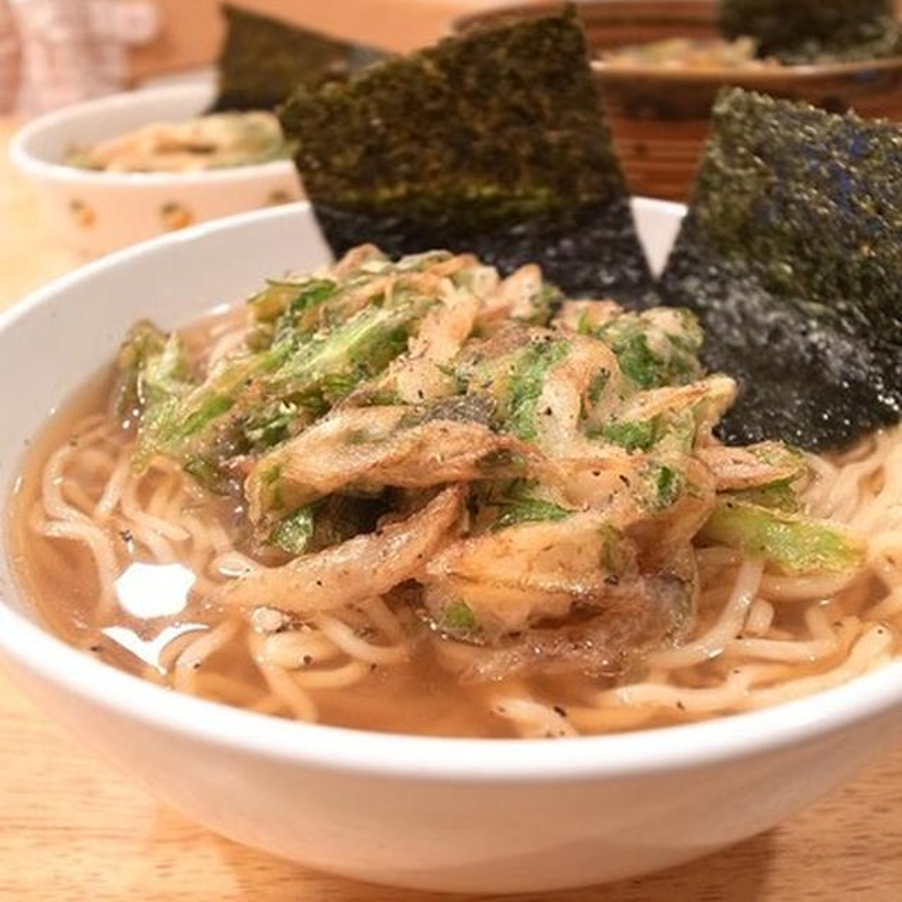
How far does the camera sit from the toasted nori sheet at (477,158)? In centimetres, please.
Answer:
42.5 centimetres.
